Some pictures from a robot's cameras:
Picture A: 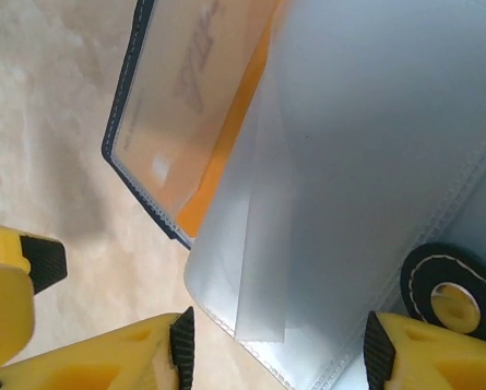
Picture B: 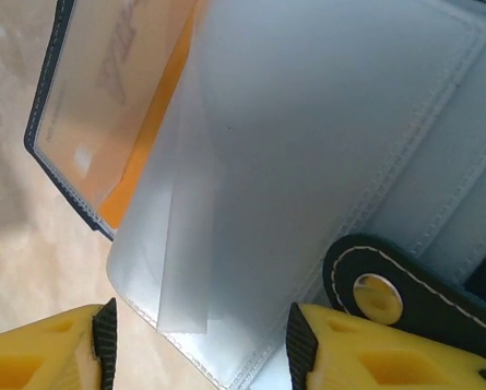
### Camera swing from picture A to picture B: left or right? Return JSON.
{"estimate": "right"}

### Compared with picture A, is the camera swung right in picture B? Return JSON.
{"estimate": "yes"}

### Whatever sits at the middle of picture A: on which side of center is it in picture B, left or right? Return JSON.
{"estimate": "left"}

